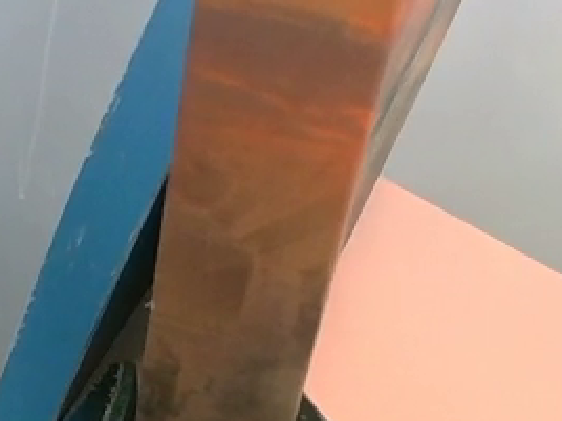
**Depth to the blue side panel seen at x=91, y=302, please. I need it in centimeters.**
12.8 centimeters.

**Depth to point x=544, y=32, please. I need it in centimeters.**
44.0 centimeters.

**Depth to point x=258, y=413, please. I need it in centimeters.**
10.3 centimeters.

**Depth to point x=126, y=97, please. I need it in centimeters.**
12.2 centimeters.

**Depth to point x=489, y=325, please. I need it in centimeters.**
25.2 centimeters.

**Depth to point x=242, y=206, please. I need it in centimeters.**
9.4 centimeters.

